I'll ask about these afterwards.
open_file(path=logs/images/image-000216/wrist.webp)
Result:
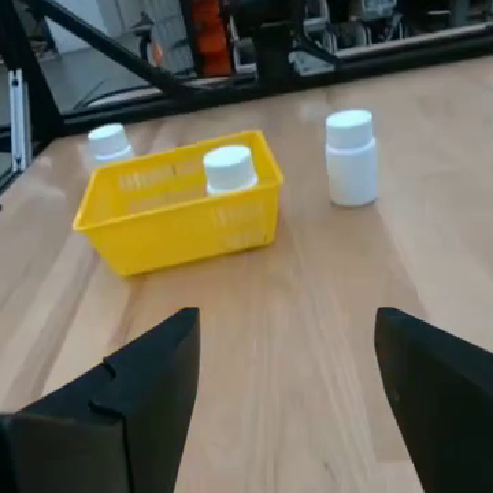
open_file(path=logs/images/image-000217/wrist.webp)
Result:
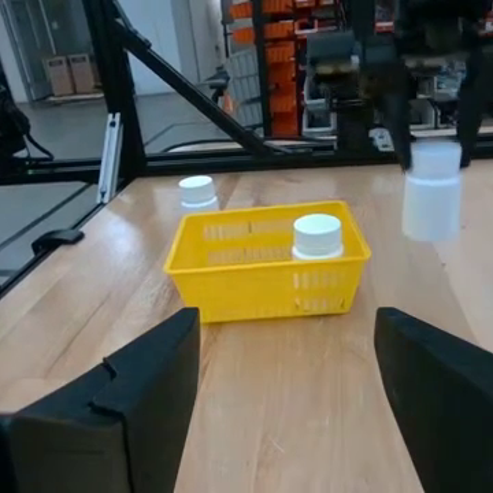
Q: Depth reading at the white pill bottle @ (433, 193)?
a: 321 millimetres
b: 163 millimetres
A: a
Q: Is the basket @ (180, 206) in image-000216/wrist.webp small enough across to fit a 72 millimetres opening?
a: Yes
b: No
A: b
